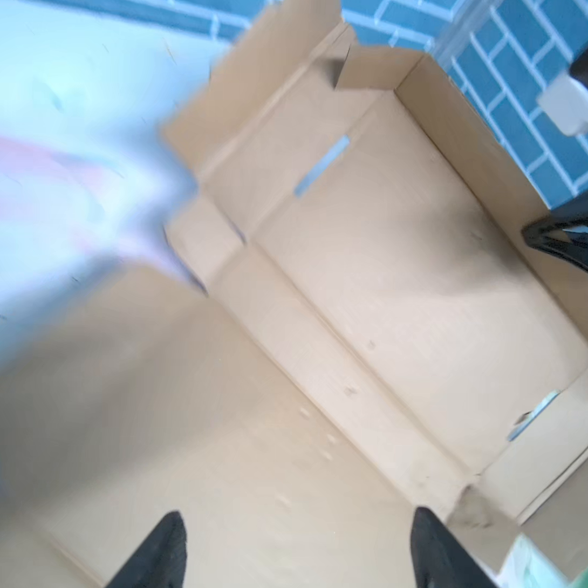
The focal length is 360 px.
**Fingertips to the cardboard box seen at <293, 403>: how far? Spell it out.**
one hundred ninety-five millimetres

